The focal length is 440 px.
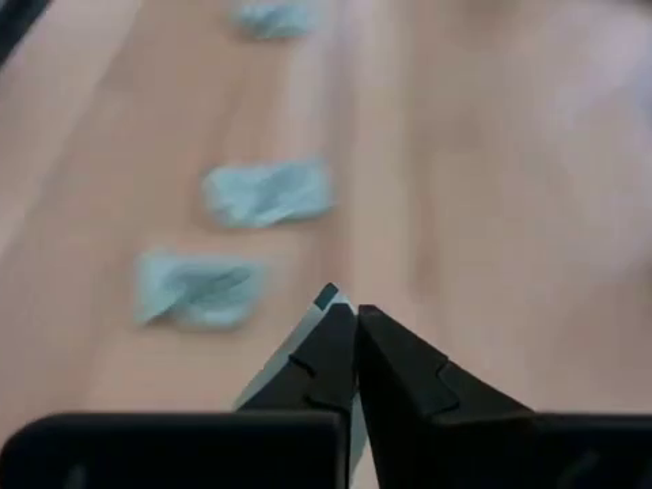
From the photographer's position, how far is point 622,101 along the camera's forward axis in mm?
384

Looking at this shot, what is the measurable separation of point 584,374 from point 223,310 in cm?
17.9

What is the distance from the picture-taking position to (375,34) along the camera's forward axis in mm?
326

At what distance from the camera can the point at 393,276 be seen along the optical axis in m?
0.218

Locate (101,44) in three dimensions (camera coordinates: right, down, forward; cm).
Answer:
(-12.6, -11.2, 24.1)

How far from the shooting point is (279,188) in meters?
0.221

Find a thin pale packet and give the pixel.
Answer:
(323, 298)

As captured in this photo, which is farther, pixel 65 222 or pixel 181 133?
pixel 181 133

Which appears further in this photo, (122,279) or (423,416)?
(122,279)

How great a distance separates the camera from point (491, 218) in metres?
0.260

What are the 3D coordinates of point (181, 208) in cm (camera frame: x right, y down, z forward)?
(-6.7, -1.7, 20.2)

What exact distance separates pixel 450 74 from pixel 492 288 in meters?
0.177

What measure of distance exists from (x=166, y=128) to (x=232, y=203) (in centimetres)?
5.7

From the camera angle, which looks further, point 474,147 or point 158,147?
point 474,147

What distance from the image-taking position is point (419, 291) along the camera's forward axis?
0.714 ft

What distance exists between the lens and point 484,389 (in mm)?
65

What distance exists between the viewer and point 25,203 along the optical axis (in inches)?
7.10

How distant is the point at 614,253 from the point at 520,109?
0.405 ft
